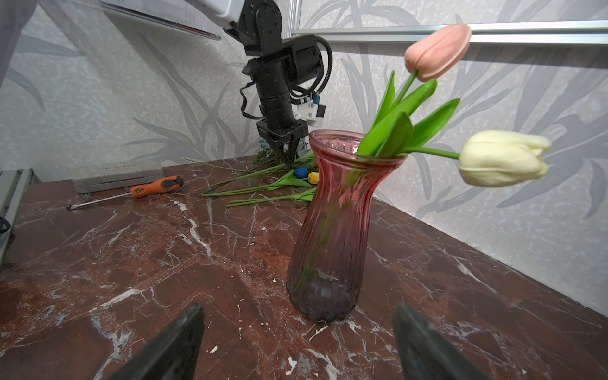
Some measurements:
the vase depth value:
238 mm
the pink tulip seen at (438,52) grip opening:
31 mm
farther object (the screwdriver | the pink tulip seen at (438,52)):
The screwdriver
